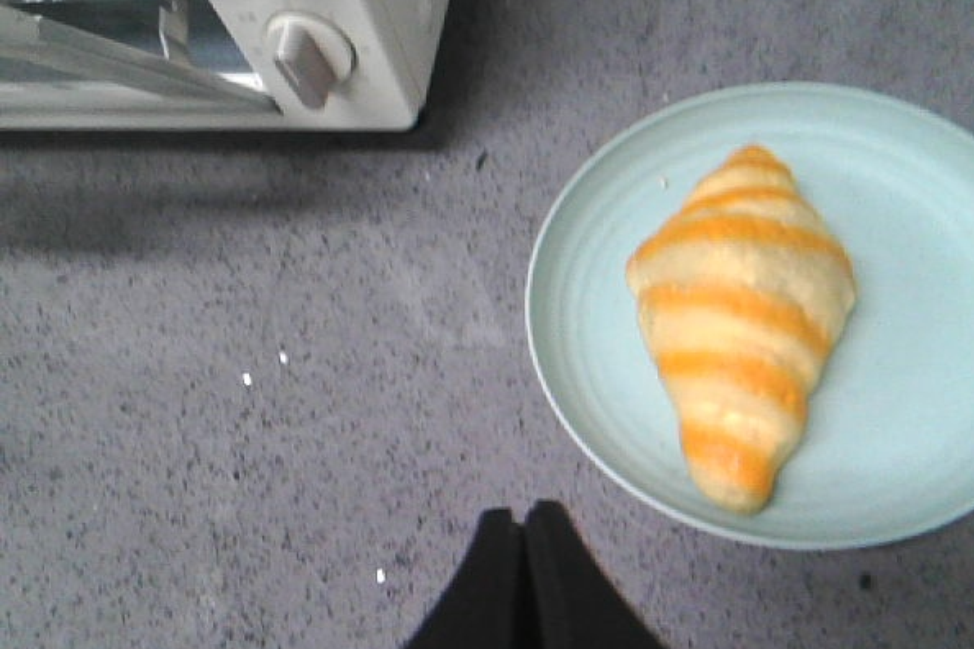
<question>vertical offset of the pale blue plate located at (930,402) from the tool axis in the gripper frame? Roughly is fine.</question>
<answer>It's 2 inches down.</answer>
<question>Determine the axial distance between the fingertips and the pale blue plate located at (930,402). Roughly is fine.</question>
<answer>Close to 7 inches.</answer>
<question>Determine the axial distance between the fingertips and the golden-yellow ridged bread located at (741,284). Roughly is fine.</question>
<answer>Close to 7 inches.</answer>
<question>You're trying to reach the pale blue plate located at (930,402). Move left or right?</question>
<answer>Hmm, right.</answer>
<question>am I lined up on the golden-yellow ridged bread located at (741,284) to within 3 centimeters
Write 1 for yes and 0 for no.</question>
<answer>0</answer>
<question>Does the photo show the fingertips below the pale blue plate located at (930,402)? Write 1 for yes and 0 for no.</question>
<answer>1.</answer>
